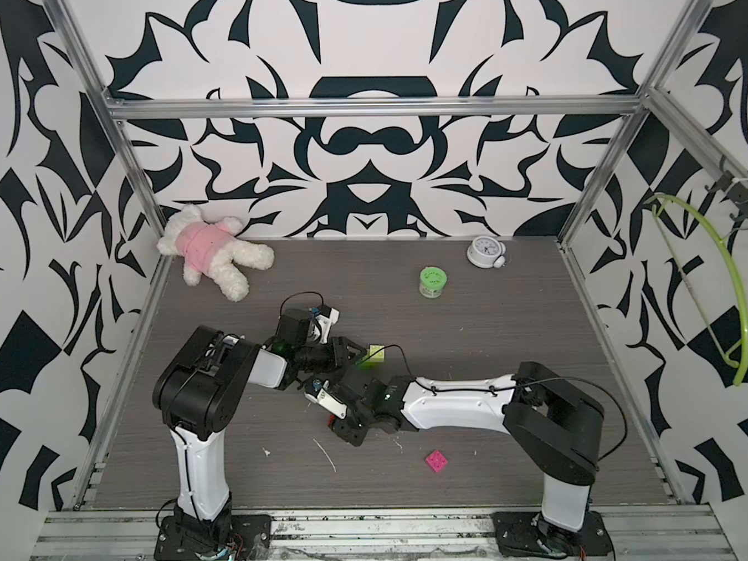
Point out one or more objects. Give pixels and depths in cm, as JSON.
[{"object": "white plush toy pink shirt", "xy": [205, 247], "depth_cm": 108.0}, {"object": "aluminium front rail", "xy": [65, 539], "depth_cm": 76.5}, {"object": "green lidded jar", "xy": [433, 279], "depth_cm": 108.0}, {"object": "small white alarm clock", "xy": [487, 251], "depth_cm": 115.6}, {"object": "pink lego brick", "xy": [436, 461], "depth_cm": 82.1}, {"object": "black hook rack", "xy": [740, 192], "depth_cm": 69.5}]
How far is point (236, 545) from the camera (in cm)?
74.0
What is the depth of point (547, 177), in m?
1.13
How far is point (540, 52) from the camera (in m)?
0.88
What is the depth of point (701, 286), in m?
0.80
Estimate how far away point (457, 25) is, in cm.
83.4
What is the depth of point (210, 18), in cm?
82.1
